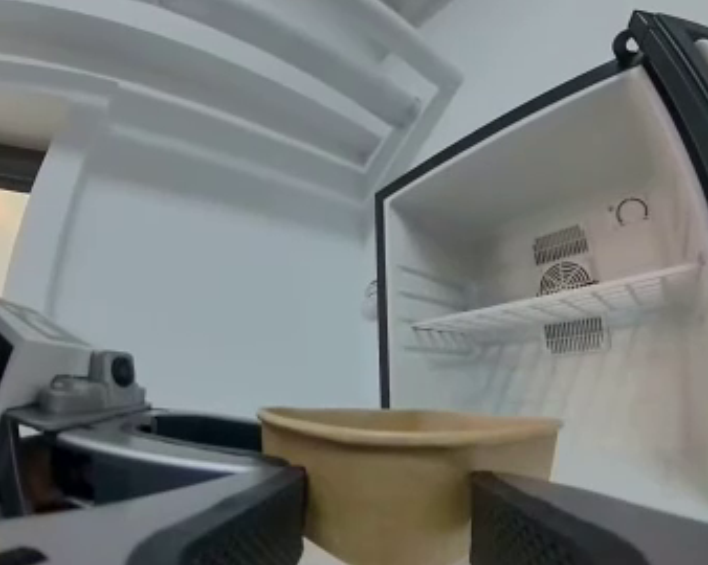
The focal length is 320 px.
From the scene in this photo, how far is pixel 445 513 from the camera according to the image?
0.078 m

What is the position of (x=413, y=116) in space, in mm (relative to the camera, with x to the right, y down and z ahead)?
(202, -607, 1087)

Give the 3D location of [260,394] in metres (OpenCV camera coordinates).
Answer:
(-0.262, 0.302, 0.828)

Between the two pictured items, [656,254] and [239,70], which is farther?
[239,70]

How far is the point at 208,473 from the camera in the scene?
3.84 inches

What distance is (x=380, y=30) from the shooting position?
0.796m

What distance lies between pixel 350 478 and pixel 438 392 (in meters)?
0.406

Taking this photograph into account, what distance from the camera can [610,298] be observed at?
11.36 inches

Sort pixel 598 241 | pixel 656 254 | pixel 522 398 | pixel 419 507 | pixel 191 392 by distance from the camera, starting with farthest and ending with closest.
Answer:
1. pixel 191 392
2. pixel 522 398
3. pixel 598 241
4. pixel 656 254
5. pixel 419 507

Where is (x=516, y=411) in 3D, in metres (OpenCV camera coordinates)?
(0.267, 0.210, 0.452)

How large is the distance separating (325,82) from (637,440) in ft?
3.920

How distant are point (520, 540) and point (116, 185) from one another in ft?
3.432

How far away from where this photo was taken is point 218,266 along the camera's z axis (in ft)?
2.865

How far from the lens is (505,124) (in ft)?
1.115

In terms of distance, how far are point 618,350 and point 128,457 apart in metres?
0.520

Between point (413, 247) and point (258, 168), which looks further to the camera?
point (258, 168)

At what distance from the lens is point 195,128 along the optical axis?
93.9cm

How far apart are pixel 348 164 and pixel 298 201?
0.320 metres

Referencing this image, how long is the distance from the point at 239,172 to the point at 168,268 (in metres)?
0.386

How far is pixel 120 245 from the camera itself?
29.23 inches

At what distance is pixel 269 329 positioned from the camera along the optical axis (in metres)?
0.899

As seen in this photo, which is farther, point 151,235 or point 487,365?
point 151,235

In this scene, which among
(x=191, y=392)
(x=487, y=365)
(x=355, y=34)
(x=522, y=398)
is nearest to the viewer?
(x=522, y=398)
